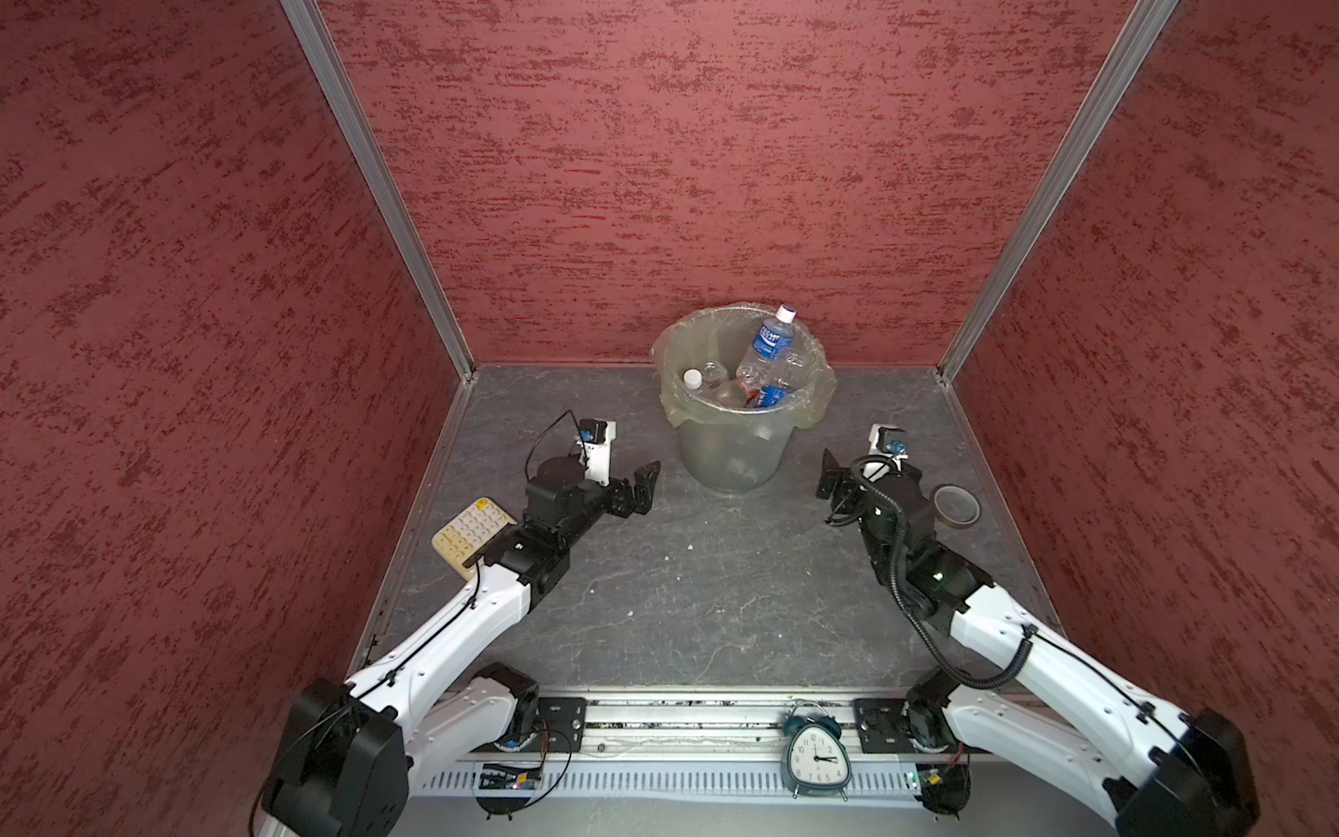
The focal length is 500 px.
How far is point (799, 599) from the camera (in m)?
0.885
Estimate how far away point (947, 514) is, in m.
0.977
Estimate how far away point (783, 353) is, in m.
0.892
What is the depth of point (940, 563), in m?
0.584
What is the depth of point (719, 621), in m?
0.863
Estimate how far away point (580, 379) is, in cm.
121.7
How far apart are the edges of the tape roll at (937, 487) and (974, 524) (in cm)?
9.3
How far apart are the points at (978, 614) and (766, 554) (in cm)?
44.4
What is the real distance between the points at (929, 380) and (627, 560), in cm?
83.4
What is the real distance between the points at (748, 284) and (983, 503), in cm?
65.4
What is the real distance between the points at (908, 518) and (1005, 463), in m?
0.668
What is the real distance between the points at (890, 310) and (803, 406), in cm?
48.5
